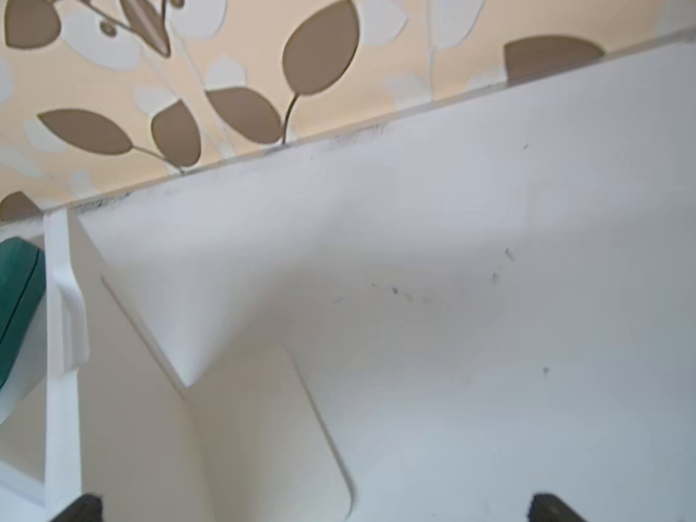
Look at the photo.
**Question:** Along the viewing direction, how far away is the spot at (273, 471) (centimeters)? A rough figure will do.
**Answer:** ~33 cm

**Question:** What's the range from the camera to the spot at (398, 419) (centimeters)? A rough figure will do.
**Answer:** ~33 cm

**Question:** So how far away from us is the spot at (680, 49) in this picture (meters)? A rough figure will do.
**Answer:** ~0.44 m

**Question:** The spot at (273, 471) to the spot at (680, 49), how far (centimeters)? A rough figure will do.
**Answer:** ~52 cm

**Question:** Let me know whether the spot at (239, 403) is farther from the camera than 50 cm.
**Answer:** no

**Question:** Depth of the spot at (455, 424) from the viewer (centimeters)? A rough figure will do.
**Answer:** ~31 cm

